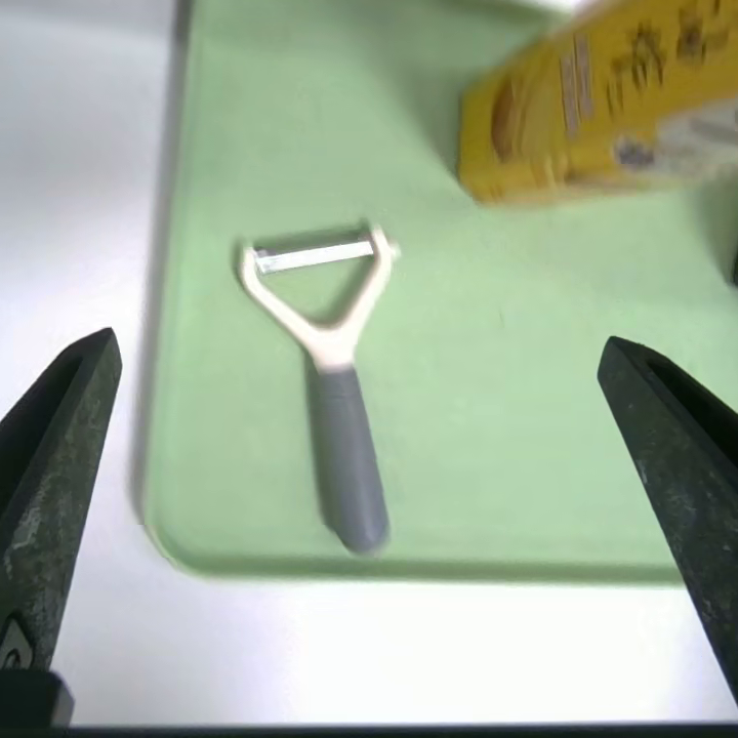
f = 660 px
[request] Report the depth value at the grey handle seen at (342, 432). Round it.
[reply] About 11 inches.
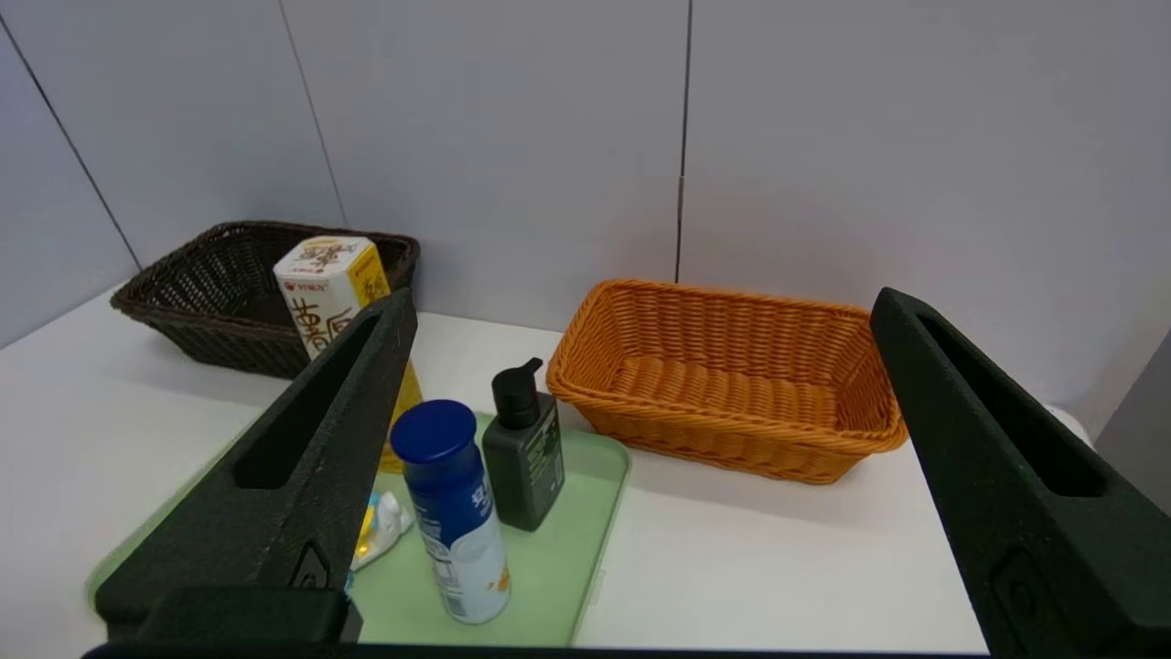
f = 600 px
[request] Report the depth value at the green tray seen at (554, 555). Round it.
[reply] About 18 inches.
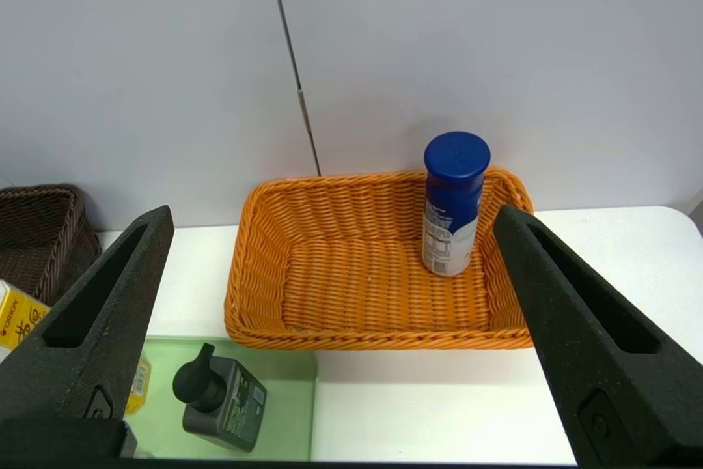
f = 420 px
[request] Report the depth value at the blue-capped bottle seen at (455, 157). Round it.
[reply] About 13 inches.
